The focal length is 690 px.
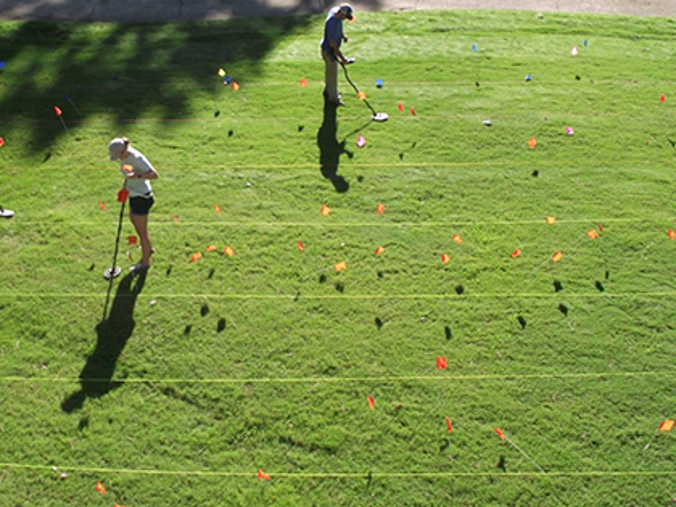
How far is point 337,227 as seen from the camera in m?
8.41

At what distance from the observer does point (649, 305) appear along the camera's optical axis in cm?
792

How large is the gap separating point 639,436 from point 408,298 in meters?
2.44

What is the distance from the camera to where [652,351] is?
7.39 metres

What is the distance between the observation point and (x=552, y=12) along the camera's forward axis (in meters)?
14.4

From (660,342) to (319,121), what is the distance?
17.6 feet

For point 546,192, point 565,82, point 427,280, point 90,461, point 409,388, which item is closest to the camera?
point 90,461

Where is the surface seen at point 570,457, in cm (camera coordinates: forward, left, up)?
(627, -195, -174)

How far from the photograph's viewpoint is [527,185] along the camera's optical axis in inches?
373

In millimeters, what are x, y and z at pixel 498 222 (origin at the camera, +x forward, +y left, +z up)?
(8798, -1925, 381)

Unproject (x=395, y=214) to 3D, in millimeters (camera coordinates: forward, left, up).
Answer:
(8718, -683, 483)

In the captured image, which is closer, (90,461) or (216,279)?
(90,461)

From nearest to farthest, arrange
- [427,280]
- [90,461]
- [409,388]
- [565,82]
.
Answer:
[90,461] < [409,388] < [427,280] < [565,82]

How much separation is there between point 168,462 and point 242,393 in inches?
38.1

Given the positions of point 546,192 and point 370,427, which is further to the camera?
point 546,192

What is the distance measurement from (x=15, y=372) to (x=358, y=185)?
485 cm

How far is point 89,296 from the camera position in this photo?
7.10 metres

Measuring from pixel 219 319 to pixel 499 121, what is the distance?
5.82 meters

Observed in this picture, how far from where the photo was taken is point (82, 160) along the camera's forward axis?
9098 mm

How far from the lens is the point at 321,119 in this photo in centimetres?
1043

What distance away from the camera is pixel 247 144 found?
973 centimetres

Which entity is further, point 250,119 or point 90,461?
point 250,119

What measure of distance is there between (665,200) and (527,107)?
8.54 ft
